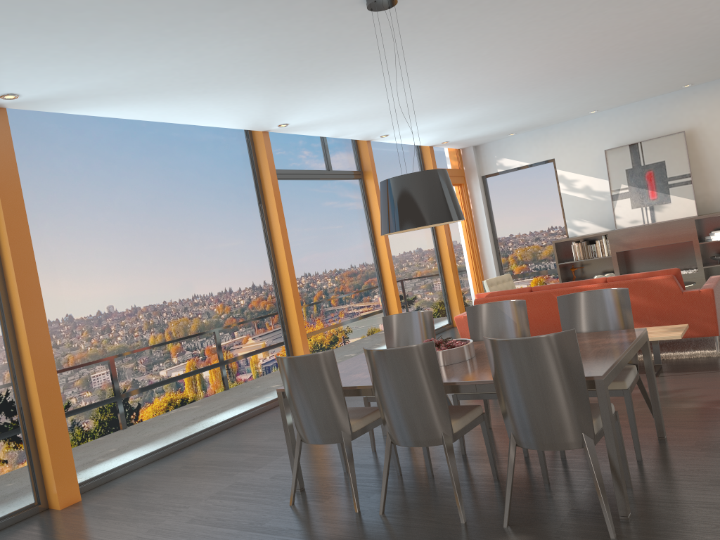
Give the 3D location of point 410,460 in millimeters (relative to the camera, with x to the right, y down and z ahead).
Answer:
(357, 1393, 4424)

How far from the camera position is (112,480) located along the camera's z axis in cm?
532

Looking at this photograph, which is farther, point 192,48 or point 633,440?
point 192,48

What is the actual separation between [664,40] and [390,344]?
14.6 ft

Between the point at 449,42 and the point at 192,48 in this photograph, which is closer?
the point at 192,48

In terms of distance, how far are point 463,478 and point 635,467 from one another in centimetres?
101

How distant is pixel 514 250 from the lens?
1165cm

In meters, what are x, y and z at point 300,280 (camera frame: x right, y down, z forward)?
(-0.74, 0.20, 7.76)

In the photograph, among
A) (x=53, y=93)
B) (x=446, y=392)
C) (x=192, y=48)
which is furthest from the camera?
(x=53, y=93)

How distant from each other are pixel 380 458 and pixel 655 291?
3110mm

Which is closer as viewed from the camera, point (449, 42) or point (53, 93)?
point (53, 93)

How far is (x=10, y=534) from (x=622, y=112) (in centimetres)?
1000

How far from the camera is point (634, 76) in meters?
8.15

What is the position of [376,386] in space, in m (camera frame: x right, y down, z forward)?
(0.09, 0.70, 3.56)

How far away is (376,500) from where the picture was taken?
383 cm

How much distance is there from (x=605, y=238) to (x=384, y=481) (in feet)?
25.1

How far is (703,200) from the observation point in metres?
9.76

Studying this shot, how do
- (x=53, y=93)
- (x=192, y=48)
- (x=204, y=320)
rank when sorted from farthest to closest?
(x=204, y=320)
(x=53, y=93)
(x=192, y=48)

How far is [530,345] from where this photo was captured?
9.70ft

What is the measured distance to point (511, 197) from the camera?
38.0 feet

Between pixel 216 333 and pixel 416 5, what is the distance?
151 inches

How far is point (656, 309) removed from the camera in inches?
231

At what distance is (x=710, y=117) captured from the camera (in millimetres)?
9580
